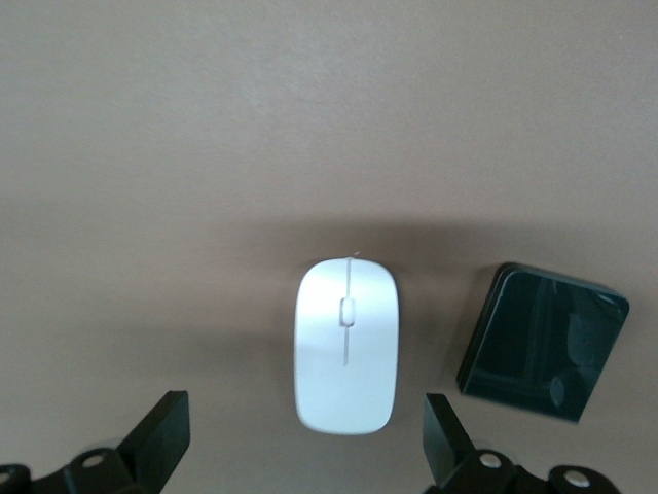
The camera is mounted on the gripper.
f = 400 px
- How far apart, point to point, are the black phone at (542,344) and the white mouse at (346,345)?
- 11.4 centimetres.
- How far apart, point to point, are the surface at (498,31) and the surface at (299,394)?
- 22.7 centimetres.
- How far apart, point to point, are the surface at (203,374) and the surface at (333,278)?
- 11.2 centimetres.
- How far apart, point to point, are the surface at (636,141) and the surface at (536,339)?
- 12.0 centimetres.
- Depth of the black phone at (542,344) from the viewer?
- 23.0 centimetres.
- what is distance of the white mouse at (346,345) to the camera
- 22.7 centimetres.
